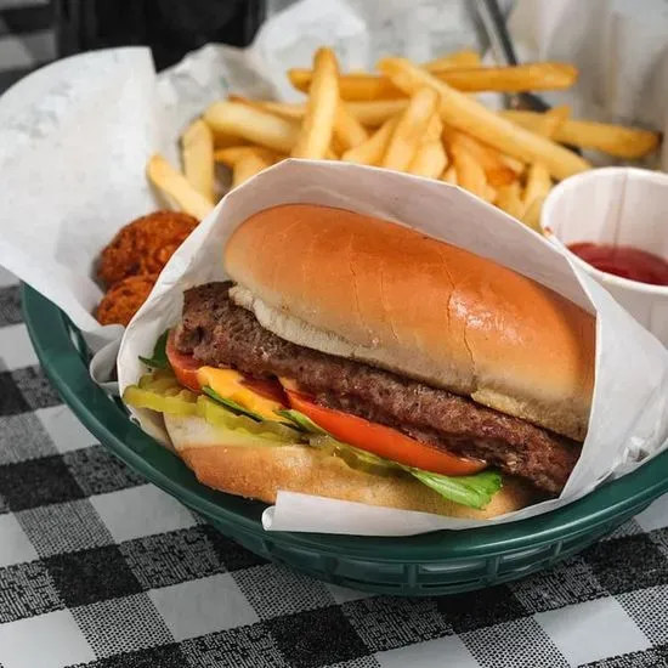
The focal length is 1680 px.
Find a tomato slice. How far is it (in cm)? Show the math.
Pixel: (383, 439)
Edge pixels: (290, 405), (475, 473)
Span in pixels = sqrt((475 - 290)^2 + (473 - 405)^2) = 197 px
True span: about 5.3 cm
Distance from the camera = focal length * true span / span in pixels = 1680 * 5.3 / 197 = 45.2 cm
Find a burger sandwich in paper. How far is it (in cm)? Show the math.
Pixel: (372, 368)
Edge pixels: (157, 343), (590, 397)
Span in pixels = sqrt((590 - 157)^2 + (397 - 343)^2) = 436 px
True span: about 11.8 cm
Distance from the camera = focal length * true span / span in pixels = 1680 * 11.8 / 436 = 45.5 cm
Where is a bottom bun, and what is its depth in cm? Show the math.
Pixel: (313, 474)
Edge pixels: (175, 445), (528, 503)
Span in pixels = sqrt((528 - 175)^2 + (503 - 445)^2) = 358 px
True span: about 9.7 cm
Distance from the camera = focal length * true span / span in pixels = 1680 * 9.7 / 358 = 45.5 cm
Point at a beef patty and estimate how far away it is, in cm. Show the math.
Pixel: (372, 392)
Edge pixels: (182, 320), (569, 469)
Span in pixels = sqrt((569 - 182)^2 + (469 - 320)^2) = 415 px
True span: about 11.2 cm
Distance from the camera = focal length * true span / span in pixels = 1680 * 11.2 / 415 = 45.3 cm
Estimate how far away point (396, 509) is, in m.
0.448
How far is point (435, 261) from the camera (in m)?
0.458
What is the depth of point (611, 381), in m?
0.445
